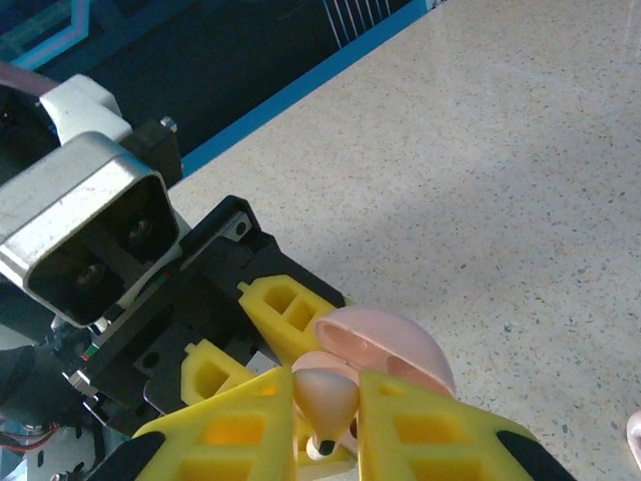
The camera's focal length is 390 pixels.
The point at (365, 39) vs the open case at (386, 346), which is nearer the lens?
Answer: open case at (386, 346)
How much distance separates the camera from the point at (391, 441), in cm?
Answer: 6.0
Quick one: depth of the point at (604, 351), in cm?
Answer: 25.8
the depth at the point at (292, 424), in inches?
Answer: 2.7
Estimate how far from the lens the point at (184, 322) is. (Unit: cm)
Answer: 15.1
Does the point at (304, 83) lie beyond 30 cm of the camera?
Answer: yep
